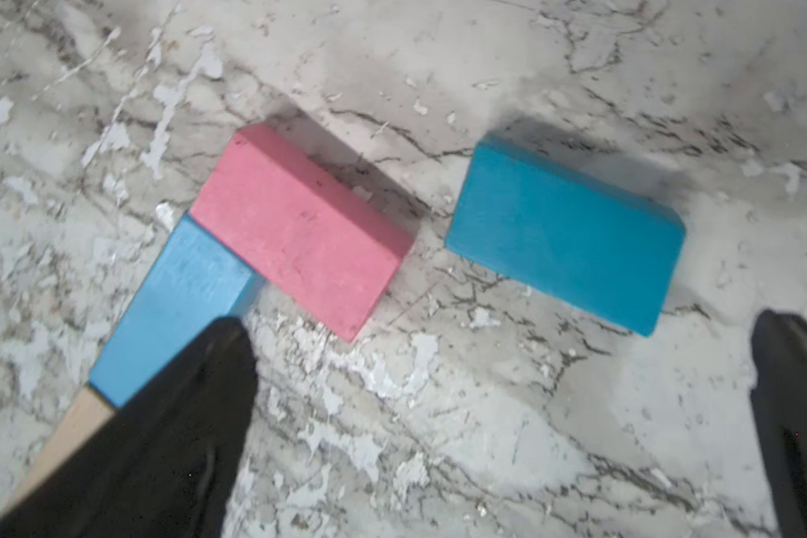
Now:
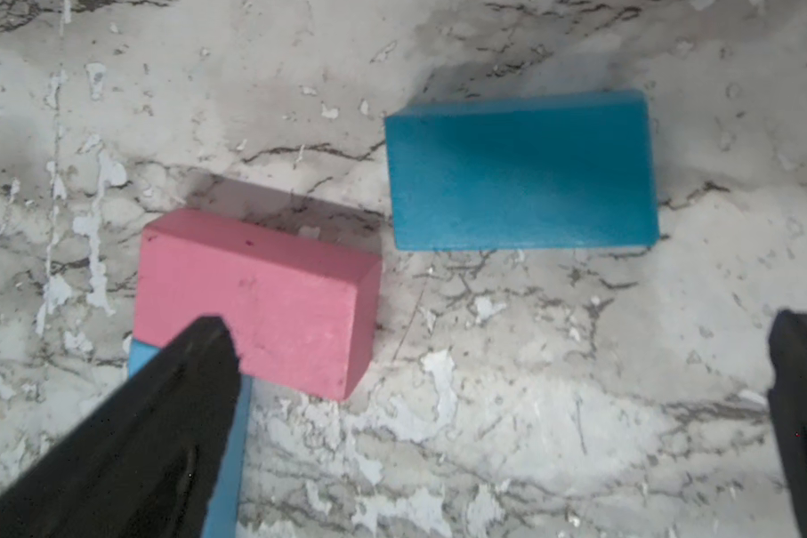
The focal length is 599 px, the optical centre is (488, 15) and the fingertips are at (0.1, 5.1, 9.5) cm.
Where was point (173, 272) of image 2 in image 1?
[244, 177]
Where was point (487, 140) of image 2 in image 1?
[553, 198]
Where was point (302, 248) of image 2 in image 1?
[358, 206]
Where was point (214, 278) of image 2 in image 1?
[279, 199]
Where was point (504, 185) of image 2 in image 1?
[551, 238]
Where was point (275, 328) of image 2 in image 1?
[315, 262]
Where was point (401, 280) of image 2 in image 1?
[422, 266]
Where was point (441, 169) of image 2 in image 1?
[507, 203]
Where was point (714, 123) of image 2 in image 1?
[720, 263]
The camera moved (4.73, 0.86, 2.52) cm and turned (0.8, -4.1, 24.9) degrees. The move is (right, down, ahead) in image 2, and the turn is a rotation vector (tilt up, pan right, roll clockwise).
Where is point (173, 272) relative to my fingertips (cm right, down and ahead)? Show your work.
In image 1: (244, 177)
Lens distortion: small
With the camera's turn undone = (244, 177) rotated by (-0.8, 4.1, -24.9) degrees = (380, 260)
Shift in x = 380 - 173 = 207 px
Pixels from centre = 380 - 488 = -108 px
Depth = (focal length * move right - pixels from centre * move ahead) / shift = (599 * 4.73 - (-108) * 2.52) / 207 = (2833.27 - (-272.16)) / 207 = 3105.43 / 207 = 15.0 cm
Right of the camera: about -7.9 cm
Down from the camera: about 6.0 cm
Offset = (right, down, depth) - fingertips = (-7.9, 6.0, 15.0) - (0.1, 5.1, 9.5) = (-8.0, 0.9, 5.5) cm
Would the fingertips close on that exact spot? no
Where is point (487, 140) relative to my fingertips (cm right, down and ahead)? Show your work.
In image 1: (553, 198)
Lens distortion: small
With the camera's turn undone = (553, 198) rotated by (-0.8, 4.1, -24.9) degrees = (670, 155)
Shift in x = 670 - 487 = 183 px
Pixels from centre = 670 - 488 = 182 px
Depth = (focal length * move right - pixels from centre * move ahead) / shift = (599 * 4.73 - 182 * 2.52) / 183 = (2833.27 - 458.64) / 183 = 2374.63 / 183 = 13.0 cm
Right of the camera: about 0.0 cm
Down from the camera: about 2.5 cm
Offset = (right, down, depth) - fingertips = (0.0, 2.5, 13.0) - (0.1, 5.1, 9.5) = (-0.1, -2.6, 3.5) cm
Would the fingertips close on that exact spot? no
